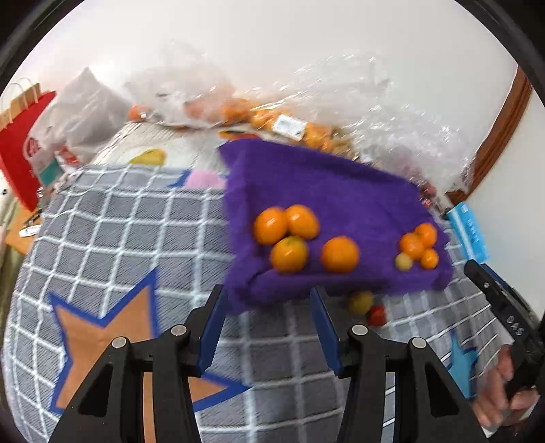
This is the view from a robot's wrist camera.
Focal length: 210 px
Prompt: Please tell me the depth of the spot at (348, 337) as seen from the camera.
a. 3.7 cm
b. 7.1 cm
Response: b

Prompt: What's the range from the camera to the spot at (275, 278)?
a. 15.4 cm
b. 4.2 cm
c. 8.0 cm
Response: a

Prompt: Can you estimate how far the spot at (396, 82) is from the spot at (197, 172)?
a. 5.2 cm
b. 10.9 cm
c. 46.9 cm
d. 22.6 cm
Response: c

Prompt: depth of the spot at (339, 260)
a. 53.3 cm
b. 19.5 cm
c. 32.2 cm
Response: b

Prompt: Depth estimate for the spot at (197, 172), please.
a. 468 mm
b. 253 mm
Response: b

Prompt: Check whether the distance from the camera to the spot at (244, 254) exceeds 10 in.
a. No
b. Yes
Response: a

